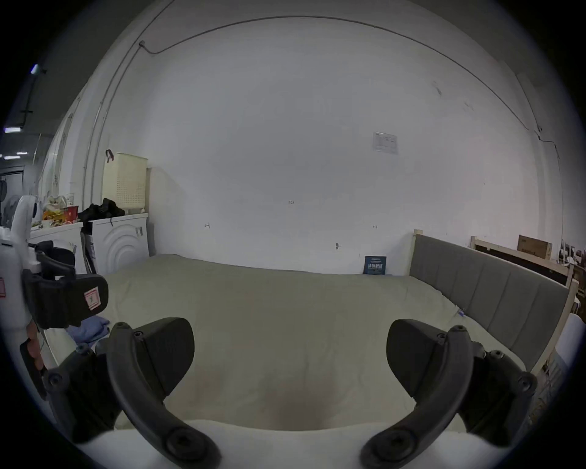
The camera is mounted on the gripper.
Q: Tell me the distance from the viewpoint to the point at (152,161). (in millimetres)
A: 1195 millimetres.
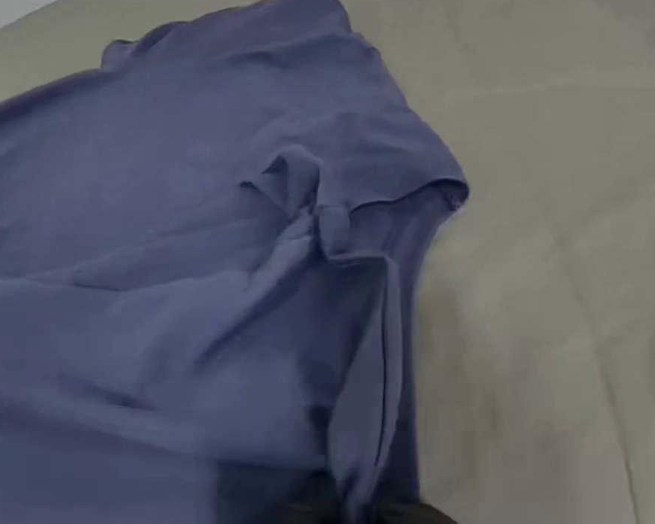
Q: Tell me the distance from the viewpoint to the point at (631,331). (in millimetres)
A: 136 millimetres.
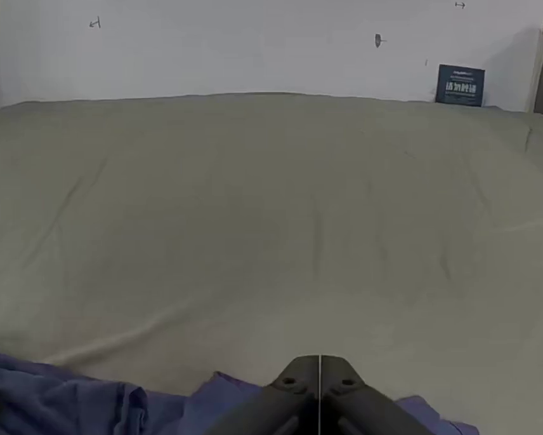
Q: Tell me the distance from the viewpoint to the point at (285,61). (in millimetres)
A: 1097 millimetres.
